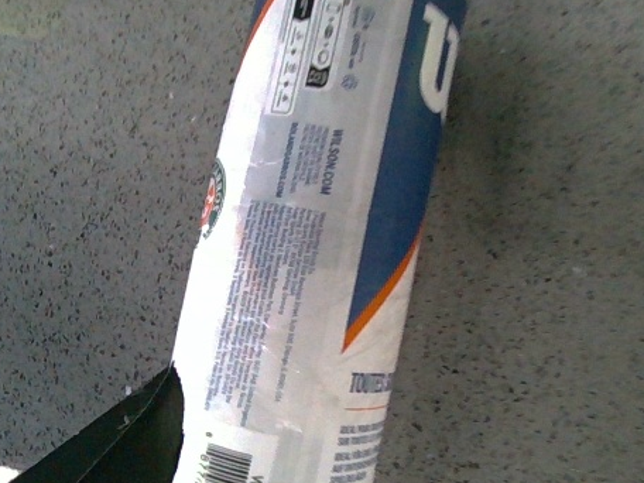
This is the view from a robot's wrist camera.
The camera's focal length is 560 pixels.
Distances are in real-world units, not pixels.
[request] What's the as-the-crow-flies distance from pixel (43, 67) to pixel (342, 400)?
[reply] 24 cm
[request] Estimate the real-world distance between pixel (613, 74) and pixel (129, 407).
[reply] 20 cm
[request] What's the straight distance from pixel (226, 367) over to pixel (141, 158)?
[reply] 14 cm
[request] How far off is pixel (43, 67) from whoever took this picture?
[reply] 30 cm
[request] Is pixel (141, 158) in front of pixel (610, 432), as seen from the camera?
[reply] no
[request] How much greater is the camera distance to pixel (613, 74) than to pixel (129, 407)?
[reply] 12 cm
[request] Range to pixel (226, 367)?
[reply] 16 cm
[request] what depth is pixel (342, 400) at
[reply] 16 cm
